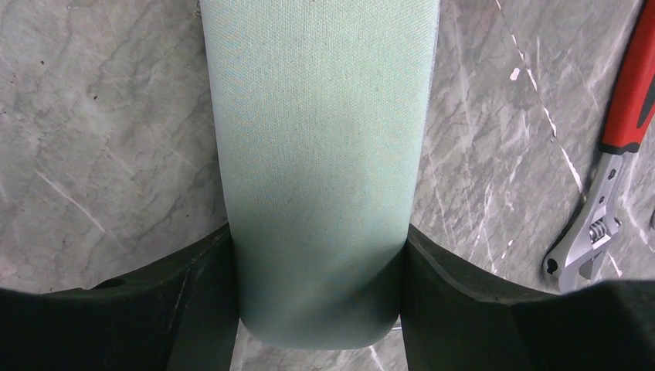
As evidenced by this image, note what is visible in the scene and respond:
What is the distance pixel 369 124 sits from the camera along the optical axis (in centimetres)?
9.1

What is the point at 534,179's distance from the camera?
22.9 cm

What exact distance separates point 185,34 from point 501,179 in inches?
7.67

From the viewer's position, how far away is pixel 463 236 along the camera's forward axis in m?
0.221

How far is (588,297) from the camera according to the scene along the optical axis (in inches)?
1.50

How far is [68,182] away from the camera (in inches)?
4.84

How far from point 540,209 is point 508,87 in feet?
0.345

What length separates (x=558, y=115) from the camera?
214 millimetres

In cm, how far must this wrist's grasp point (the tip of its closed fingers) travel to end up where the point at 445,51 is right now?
10.5

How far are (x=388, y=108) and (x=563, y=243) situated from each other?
0.245 m

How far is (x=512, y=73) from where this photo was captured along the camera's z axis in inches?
7.36

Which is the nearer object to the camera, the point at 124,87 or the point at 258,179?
the point at 258,179

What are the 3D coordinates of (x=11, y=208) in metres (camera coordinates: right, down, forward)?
(-0.115, 0.009, 0.119)

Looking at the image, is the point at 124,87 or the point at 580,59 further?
the point at 580,59

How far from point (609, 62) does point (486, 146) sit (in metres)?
0.105

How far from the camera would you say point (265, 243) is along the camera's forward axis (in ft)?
0.346

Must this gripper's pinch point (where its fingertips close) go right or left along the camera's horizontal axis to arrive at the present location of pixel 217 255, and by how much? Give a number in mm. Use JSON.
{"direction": "left", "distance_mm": 31}

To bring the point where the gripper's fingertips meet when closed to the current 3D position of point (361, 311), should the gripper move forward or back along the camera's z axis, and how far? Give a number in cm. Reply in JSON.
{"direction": "back", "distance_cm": 3.6}

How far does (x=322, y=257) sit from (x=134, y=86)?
91mm

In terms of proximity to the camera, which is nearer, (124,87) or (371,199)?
(371,199)

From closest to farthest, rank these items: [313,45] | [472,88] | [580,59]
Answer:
[313,45] → [472,88] → [580,59]

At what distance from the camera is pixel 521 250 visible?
0.253m

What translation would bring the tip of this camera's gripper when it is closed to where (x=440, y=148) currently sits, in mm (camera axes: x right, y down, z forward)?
(65, -39, 37)

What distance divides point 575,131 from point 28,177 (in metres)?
0.297

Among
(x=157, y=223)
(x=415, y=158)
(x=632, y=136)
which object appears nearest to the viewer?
(x=415, y=158)

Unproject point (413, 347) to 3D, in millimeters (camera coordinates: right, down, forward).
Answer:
(26, 53, 108)

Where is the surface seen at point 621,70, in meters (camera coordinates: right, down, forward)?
(0.190, -0.075, 0.219)
